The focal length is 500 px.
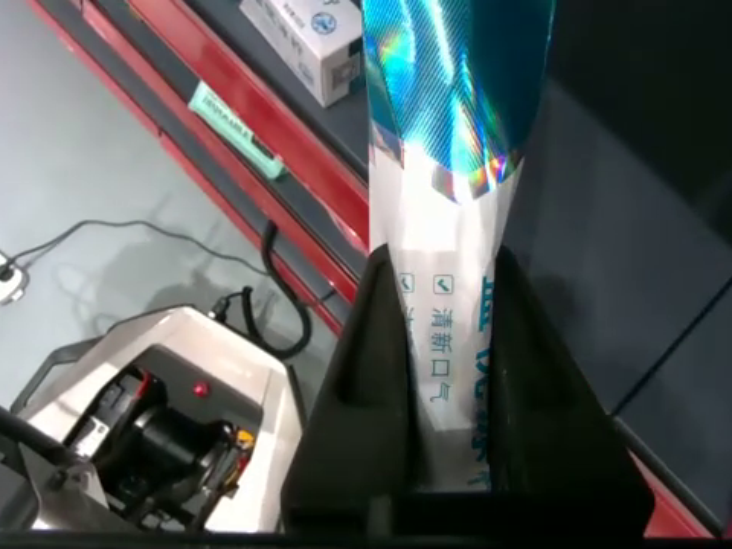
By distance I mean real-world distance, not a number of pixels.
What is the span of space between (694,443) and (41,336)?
1.402 m

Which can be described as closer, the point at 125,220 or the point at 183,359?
the point at 183,359

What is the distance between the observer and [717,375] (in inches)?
11.06

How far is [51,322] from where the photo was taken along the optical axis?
4.202ft

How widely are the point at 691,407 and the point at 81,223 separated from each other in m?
1.387

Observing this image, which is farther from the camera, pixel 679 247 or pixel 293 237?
pixel 293 237

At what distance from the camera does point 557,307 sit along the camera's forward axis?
287mm

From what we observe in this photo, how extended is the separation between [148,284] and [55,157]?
1.349 ft

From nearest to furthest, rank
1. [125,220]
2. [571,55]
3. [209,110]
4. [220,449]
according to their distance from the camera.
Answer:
[571,55], [209,110], [220,449], [125,220]

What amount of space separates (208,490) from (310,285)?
454 mm

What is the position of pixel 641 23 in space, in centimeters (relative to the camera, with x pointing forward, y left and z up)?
(33.8, -19.2, 17.5)

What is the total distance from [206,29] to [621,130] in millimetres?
282

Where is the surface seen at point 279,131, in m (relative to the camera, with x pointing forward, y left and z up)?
(0.337, 0.057, 0.095)

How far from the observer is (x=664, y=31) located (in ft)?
1.106

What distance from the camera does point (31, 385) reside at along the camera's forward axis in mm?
1111

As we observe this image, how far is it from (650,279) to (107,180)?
1.343m

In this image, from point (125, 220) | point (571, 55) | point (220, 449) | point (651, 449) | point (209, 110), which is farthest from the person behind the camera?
point (125, 220)

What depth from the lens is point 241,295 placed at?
1251 millimetres

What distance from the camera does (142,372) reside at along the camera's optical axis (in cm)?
102.4

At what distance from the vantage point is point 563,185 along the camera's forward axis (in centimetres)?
30.7

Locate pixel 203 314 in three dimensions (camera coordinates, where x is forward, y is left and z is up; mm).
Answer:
(1052, 331, -83)

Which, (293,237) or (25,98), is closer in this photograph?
(293,237)

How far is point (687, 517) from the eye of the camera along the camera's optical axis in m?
0.264
